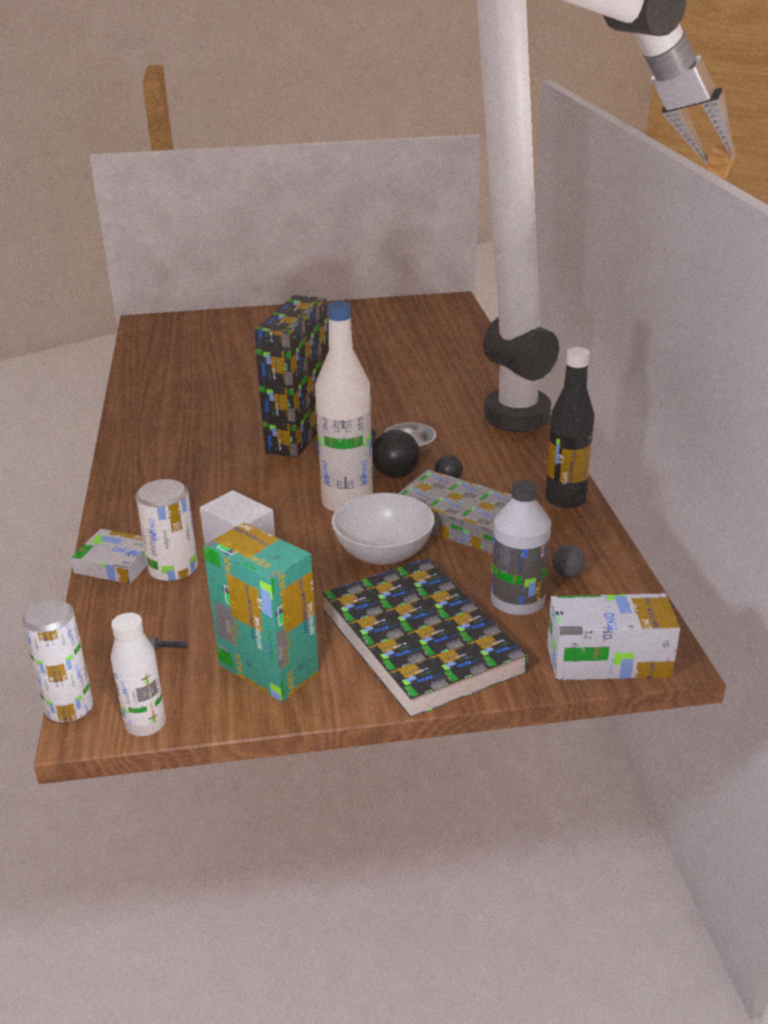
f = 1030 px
By my estimate, the box at (x=612, y=636) is 1.15 metres from the camera.
Pixel (x=19, y=337) appears at a camera distance of 3.68 metres.
The camera is separated from pixel (x=116, y=555) by 1.37 metres.
